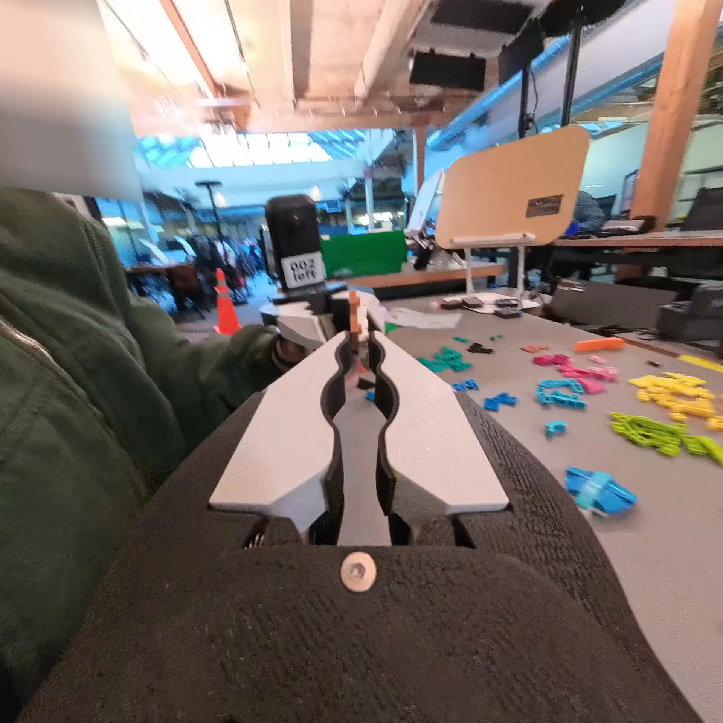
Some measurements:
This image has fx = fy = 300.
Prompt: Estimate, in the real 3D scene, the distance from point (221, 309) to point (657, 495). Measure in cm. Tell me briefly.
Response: Straight line: 362.2 centimetres.

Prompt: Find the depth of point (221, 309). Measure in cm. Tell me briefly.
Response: I'd estimate 332.5 centimetres.

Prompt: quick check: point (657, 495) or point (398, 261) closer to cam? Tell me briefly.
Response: Looks like point (657, 495).

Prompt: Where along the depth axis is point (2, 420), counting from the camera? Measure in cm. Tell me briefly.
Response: It's about 15.4 centimetres away.

